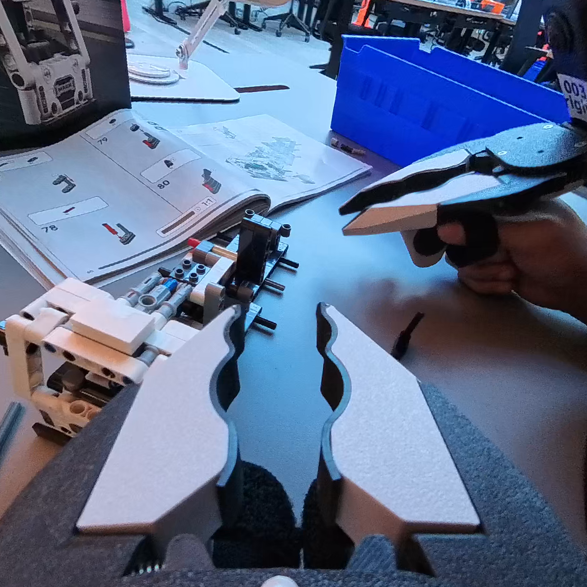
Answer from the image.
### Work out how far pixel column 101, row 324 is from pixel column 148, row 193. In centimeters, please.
21.0 centimetres

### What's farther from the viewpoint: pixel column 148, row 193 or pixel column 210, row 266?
pixel column 148, row 193

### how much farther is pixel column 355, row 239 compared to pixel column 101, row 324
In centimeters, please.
22.6 centimetres

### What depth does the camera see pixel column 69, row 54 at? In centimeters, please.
33.6 centimetres

